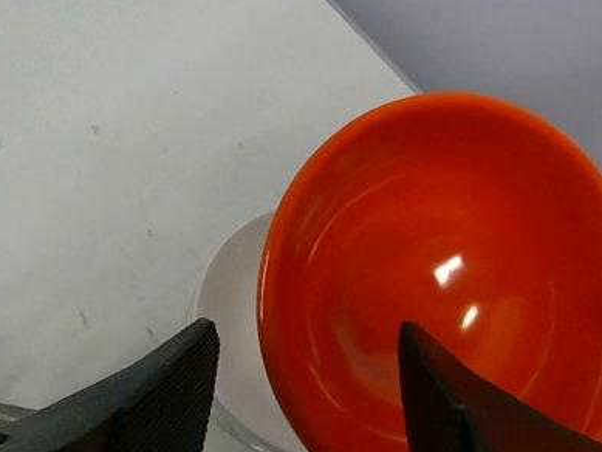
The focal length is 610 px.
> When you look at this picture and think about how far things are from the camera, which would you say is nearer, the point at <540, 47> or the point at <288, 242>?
point at <288, 242>
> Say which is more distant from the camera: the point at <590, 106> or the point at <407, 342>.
point at <590, 106>
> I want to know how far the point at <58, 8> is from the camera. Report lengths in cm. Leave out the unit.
40.0
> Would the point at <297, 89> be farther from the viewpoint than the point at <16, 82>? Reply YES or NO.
YES
